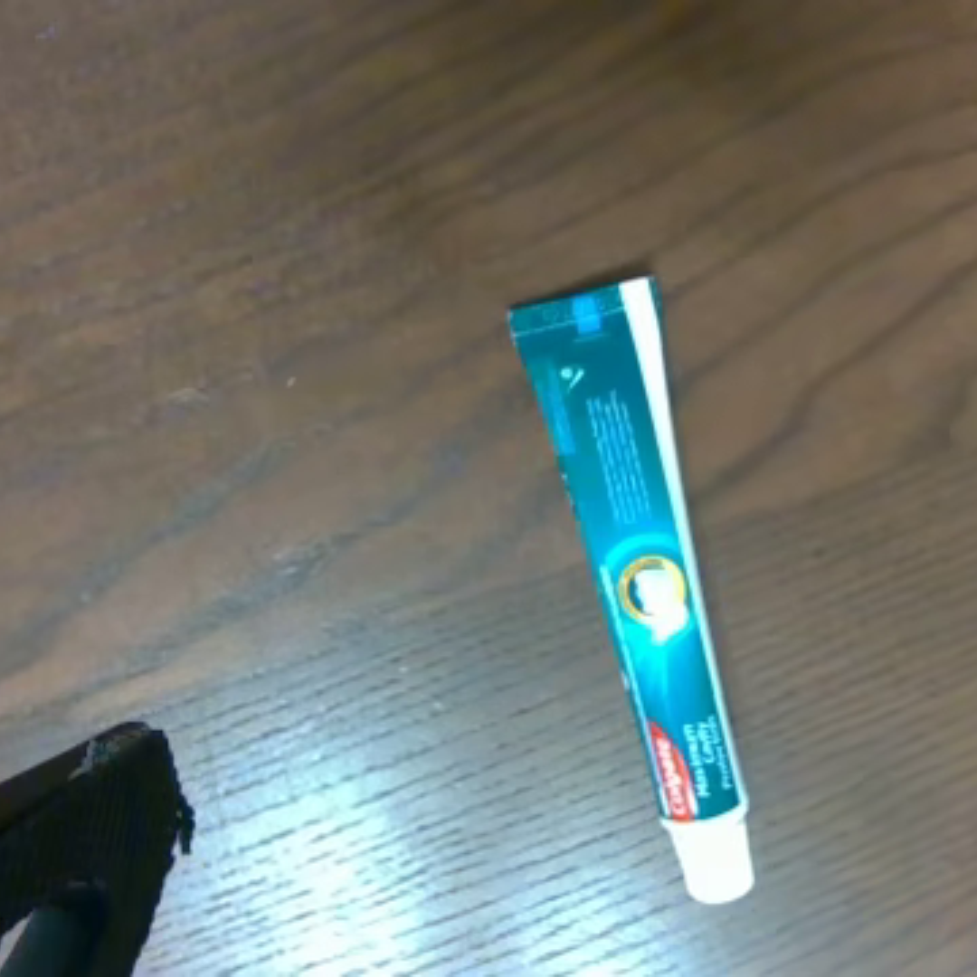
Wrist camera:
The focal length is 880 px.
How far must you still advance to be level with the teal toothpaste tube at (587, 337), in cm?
Around 12.2 centimetres to go.
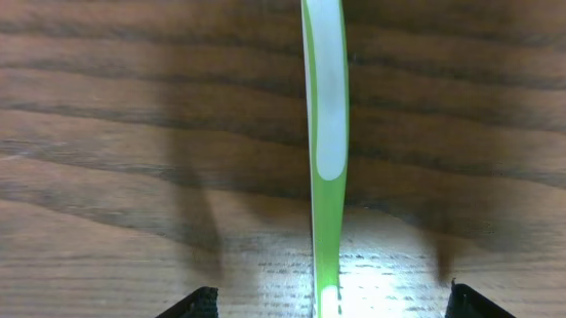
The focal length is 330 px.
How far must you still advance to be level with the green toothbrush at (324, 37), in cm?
Around 1.2 centimetres to go.
